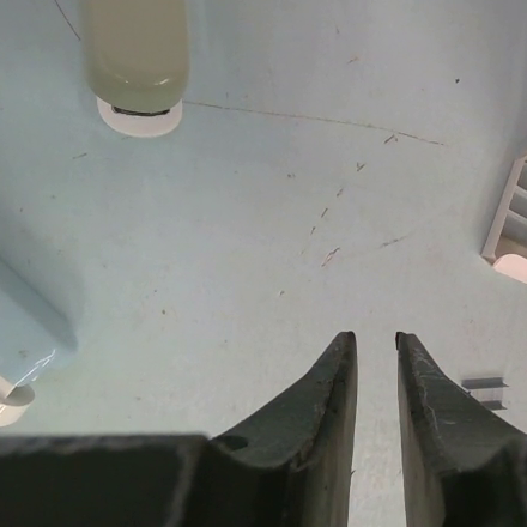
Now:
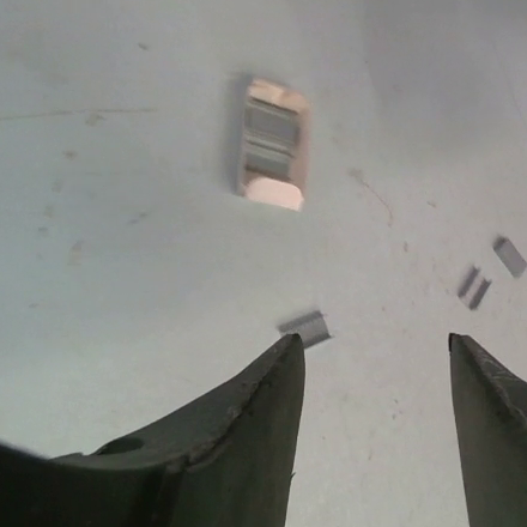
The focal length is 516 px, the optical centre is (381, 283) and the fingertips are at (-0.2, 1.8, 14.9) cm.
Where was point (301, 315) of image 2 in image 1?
[486, 378]
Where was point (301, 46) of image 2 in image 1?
out of view
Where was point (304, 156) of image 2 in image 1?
out of view
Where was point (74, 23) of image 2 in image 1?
[410, 43]
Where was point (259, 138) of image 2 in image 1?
[521, 202]
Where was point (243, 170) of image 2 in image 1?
[498, 236]
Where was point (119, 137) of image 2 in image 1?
[404, 161]
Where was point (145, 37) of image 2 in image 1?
[462, 72]
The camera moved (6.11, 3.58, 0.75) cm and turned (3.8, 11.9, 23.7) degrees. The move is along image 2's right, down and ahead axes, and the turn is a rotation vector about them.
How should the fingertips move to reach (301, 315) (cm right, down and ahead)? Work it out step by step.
Match in image 1: (486, 378)
Lens distortion: small
Without the rotation = (486, 378) rotated by (-3.8, -11.9, -23.7) degrees = (417, 382)
Parallax in x = 417 - 301 = 116 px
Pixels from centre = 417 - 381 = 36 px
Depth = (focal length * move right - pixels from centre * move ahead) / parallax = (516 * 6.11 - 36 * 0.75) / 116 = (3152.76 - 27) / 116 = 3125.76 / 116 = 26.9 cm
Right of the camera = (x - centre x) * depth / focal length = (301 - 381) * 26.9 / 516 = -4.2 cm
Down from the camera = (y - centre y) * depth / focal length = (315 - 283) * 26.9 / 516 = 1.7 cm
Offset = (right, down, depth) - fingertips = (-4.2, 1.7, 26.9) - (-0.2, 1.8, 14.9) = (-4.0, -0.1, 12.0) cm
Would closing now pinch that exact spot? no
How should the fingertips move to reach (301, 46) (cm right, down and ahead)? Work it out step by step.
Match in image 1: out of view, so can't triangulate
Estimated depth: about 29.4 cm
Right of the camera = (x - centre x) * depth / focal length = (301 - 381) * 29.4 / 516 = -4.6 cm
Down from the camera = (y - centre y) * depth / focal length = (46 - 283) * 29.4 / 516 = -13.5 cm
Offset = (right, down, depth) - fingertips = (-4.6, -13.5, 29.4) - (-0.2, 1.8, 14.9) = (-4.4, -15.3, 14.5) cm
Would closing now pinch that exact spot? no
